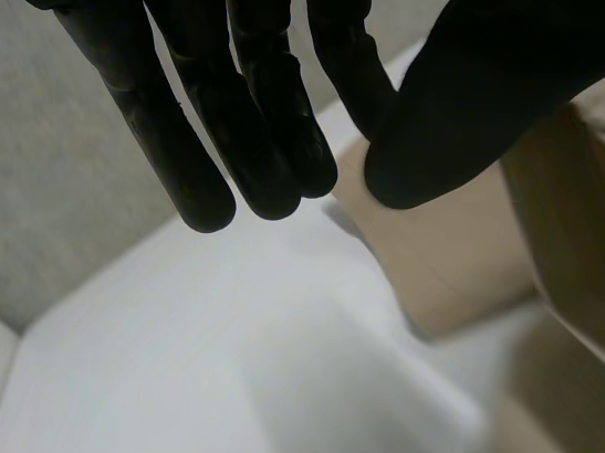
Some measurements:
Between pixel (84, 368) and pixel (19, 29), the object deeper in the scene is pixel (19, 29).
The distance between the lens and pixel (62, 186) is 68.5 cm.
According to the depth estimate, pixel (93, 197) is 70.7 cm from the camera.
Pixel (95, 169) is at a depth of 69.7 cm.
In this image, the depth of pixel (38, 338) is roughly 66.0 cm.
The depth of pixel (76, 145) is 67.6 cm.
